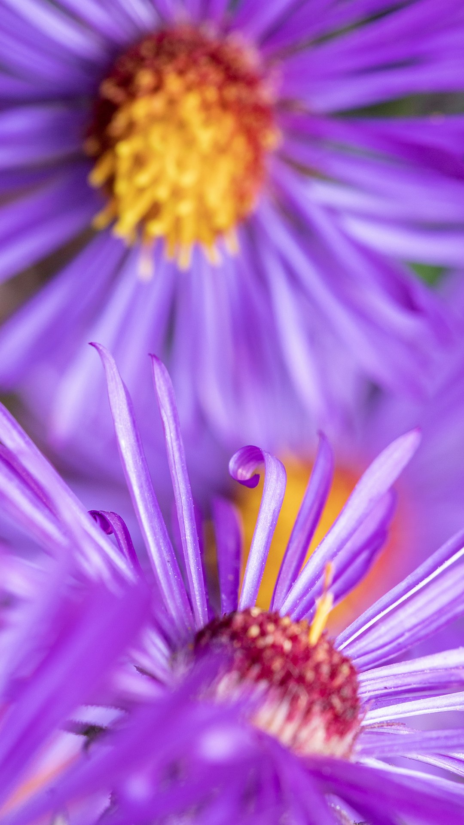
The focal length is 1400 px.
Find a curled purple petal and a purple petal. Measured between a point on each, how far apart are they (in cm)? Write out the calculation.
Curled purple petal: at (265, 514), depth: about 7.3 cm
Purple petal: at (145, 497), depth: about 6.9 cm
Gap in the image plane: about 0.6 cm
Depth gap = 7.3 - 6.9 = 0.4 cm
Distance = sqrt(gap in the image plane^2 + depth gap^2) = sqrt(0.6^2 + 0.4^2) = 0.7 cm
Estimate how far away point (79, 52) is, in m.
0.10
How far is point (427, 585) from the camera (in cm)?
7.3
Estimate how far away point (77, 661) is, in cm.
5.5
